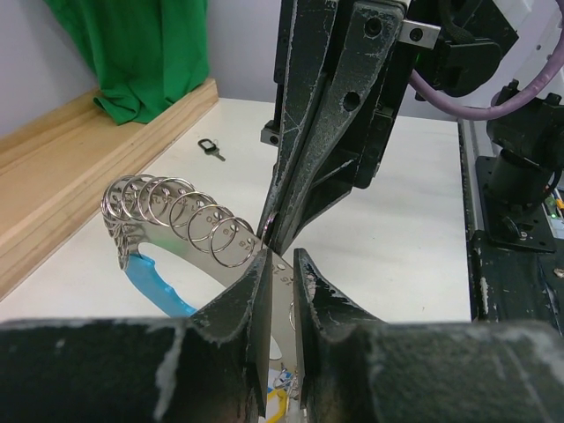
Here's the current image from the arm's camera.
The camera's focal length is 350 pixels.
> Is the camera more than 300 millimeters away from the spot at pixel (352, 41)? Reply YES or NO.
NO
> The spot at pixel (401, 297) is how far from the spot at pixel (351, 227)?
Somewhere around 112 millimeters.
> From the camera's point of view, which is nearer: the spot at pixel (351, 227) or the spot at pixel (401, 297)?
The spot at pixel (401, 297) sits closer.
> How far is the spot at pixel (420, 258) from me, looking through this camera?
389 millimeters, roughly.
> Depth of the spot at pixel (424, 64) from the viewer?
223 millimeters, roughly.
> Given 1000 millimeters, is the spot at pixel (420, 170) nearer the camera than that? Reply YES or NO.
YES
